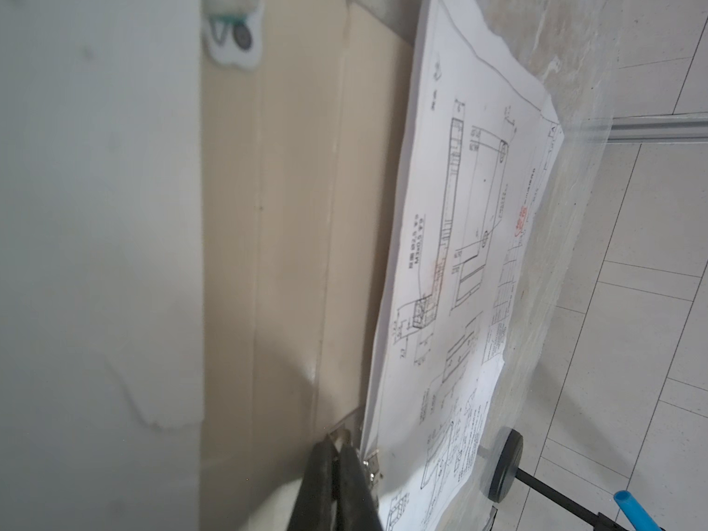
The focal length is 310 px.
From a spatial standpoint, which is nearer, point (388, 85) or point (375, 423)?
point (388, 85)

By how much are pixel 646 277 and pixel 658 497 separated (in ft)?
1.129

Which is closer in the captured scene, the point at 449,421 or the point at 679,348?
the point at 449,421

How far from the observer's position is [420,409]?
14.9cm

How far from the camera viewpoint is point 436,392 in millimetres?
163

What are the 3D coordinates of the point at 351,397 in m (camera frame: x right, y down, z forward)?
(-0.001, 0.042, 0.103)

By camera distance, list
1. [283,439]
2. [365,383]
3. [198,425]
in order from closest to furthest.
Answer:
[198,425] < [283,439] < [365,383]

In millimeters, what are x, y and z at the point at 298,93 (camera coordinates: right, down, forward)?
(-12, -32, 63)

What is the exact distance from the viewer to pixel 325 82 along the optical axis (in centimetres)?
6.8

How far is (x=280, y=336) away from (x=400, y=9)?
0.264 ft

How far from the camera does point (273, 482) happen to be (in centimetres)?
8.3

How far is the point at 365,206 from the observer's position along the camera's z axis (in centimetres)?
8.5

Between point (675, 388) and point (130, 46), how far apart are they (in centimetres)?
78.7

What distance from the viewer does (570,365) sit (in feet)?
2.051

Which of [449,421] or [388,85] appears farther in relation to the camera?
[449,421]

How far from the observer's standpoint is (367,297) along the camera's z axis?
9.6cm

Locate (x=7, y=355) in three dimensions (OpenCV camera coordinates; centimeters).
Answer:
(-4.7, 1.1, 3.7)

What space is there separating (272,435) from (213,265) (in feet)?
0.154

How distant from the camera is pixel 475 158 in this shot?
0.415ft

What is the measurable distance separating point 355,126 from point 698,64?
1.976 feet

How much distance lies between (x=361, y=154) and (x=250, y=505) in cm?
9.0

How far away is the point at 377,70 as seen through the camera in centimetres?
7.9

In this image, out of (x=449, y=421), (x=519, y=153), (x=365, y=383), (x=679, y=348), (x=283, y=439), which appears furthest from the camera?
(x=679, y=348)
